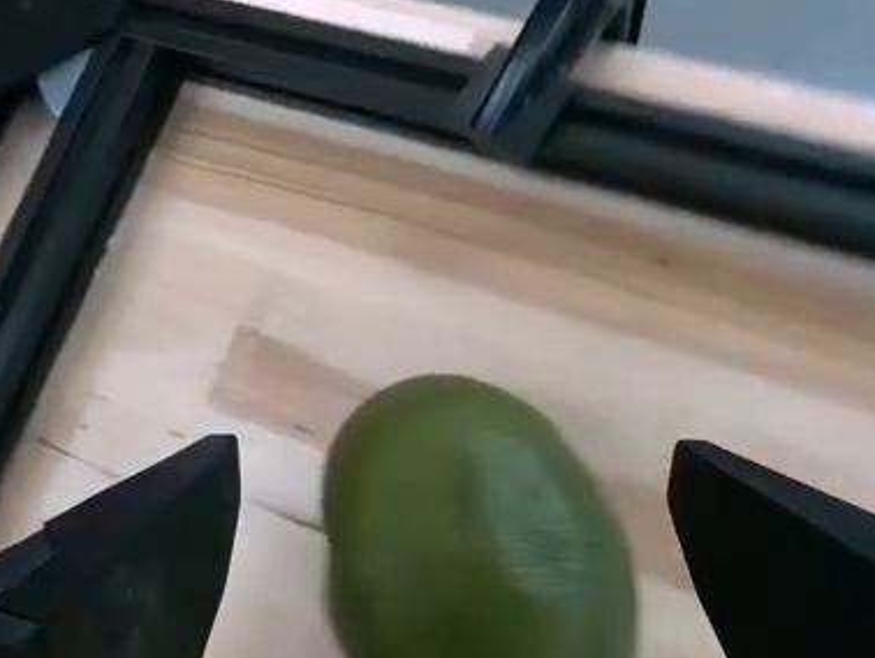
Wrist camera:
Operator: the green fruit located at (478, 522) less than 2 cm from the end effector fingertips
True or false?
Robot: false
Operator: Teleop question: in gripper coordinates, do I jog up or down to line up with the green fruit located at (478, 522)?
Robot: down
